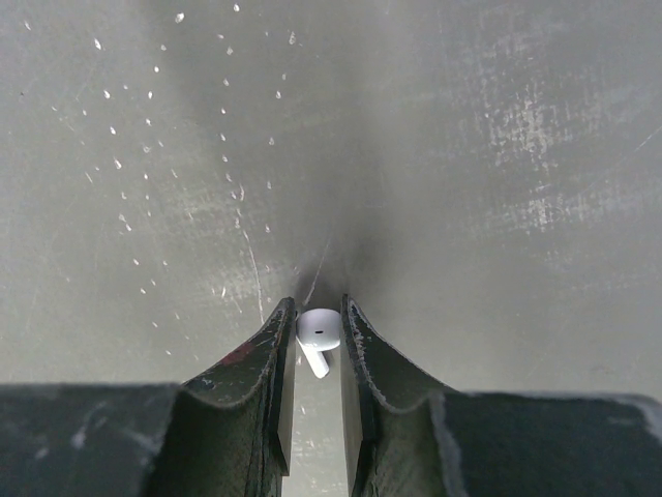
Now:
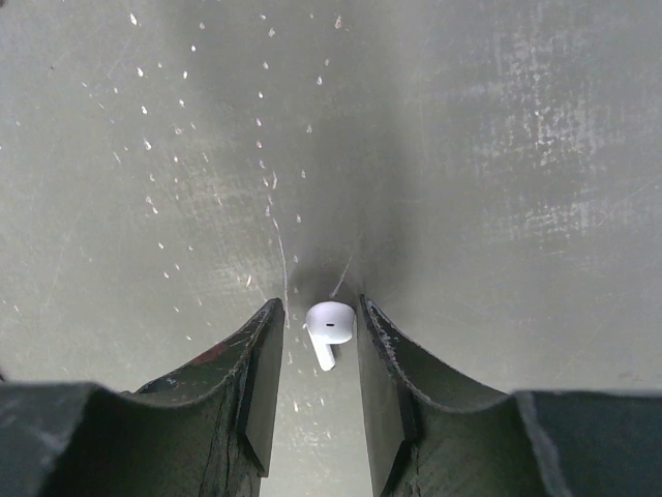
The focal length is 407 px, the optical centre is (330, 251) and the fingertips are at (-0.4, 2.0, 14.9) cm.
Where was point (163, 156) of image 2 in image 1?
[134, 174]
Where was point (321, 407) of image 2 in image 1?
[302, 415]
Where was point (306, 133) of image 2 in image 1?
[269, 145]
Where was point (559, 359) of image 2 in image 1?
[531, 355]
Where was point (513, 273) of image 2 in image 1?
[479, 272]
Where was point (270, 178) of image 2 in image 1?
[237, 191]
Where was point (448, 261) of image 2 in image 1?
[416, 263]
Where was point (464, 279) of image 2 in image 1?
[433, 279]
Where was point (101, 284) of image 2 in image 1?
[80, 303]
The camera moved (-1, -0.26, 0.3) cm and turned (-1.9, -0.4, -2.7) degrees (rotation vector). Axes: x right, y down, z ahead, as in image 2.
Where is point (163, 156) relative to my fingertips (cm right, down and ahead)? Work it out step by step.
Same point in image 1: (134, 174)
Lens distortion: small
Without the rotation = (134, 174) rotated by (1.9, 0.4, 2.7) degrees = (140, 151)
Parallax in x = 140 - 163 = -23 px
Pixels from centre = 140 - 330 = -190 px
Depth = (focal length · move right - pixels from centre · move ahead) / parallax = (407 · (-1) - (-190) · 0.3) / (-23) = (-407 - (-57)) / (-23) = -350 / (-23) = 15.2 cm
Right of the camera = (x - centre x) · depth / focal length = (163 - 330) · 15.2 / 407 = -6.2 cm
Down from the camera = (y - centre y) · depth / focal length = (156 - 251) · 15.2 / 407 = -3.5 cm
Offset = (right, down, depth) - fingertips = (-6.2, -3.5, 15.2) - (-0.4, 2.0, 14.9) = (-5.8, -5.5, 0.3) cm
Would closing now pinch that exact spot? no
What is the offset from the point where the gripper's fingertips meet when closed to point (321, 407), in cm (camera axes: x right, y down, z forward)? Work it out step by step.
Same point in image 1: (302, 415)
Lens distortion: small
Without the rotation = (302, 415) rotated by (1.9, 0.4, 2.7) degrees = (298, 398)
Parallax in x = 298 - 321 = -23 px
Pixels from centre = 298 - 330 = -32 px
Depth = (focal length · move right - pixels from centre · move ahead) / parallax = (407 · (-1) - (-32) · 0.3) / (-23) = (-407 - (-9.6)) / (-23) = -397.4 / (-23) = 17.3 cm
Right of the camera = (x - centre x) · depth / focal length = (321 - 330) · 17.3 / 407 = -0.4 cm
Down from the camera = (y - centre y) · depth / focal length = (407 - 251) · 17.3 / 407 = 6.6 cm
Offset = (right, down, depth) - fingertips = (-0.4, 6.6, 17.3) - (-0.4, 2.0, 14.9) = (0.0, 4.6, 2.4) cm
Would closing now pinch that exact spot? no
